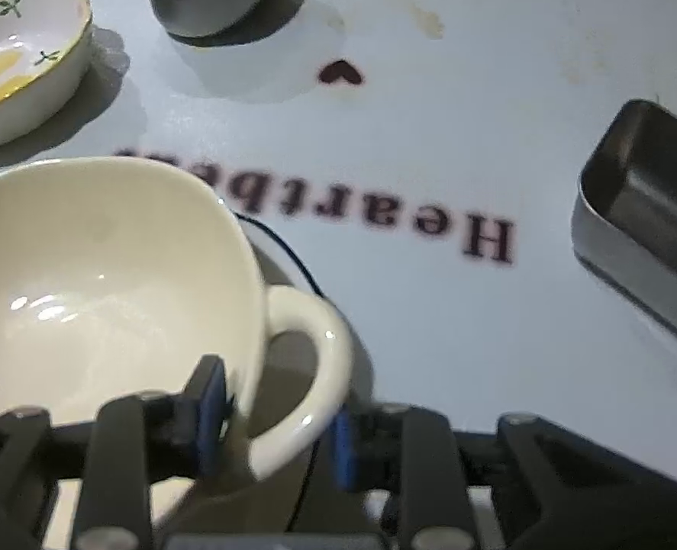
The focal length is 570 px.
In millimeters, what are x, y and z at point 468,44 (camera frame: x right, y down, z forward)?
(94, -158, 366)

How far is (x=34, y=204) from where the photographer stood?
0.656 feet

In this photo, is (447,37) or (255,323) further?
(447,37)

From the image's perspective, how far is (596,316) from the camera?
263 mm

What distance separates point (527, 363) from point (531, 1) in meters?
0.310

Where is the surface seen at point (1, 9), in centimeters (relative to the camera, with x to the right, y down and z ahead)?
(-25.3, -20.3, 34.2)

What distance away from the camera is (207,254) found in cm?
18.4

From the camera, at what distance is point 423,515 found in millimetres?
66

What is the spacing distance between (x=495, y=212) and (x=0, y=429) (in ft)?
0.862

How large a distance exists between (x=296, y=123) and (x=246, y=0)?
10.5 cm

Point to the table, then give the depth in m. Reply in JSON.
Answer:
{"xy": [428, 129], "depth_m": 0.322}

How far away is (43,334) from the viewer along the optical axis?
20.5 centimetres

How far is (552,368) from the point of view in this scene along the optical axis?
0.815ft

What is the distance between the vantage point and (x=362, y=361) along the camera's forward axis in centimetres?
24.9

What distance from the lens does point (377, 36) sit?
1.205 ft

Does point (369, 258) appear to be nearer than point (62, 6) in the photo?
Yes

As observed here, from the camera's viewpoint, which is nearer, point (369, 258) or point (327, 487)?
point (327, 487)

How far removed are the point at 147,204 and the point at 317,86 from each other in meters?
0.181
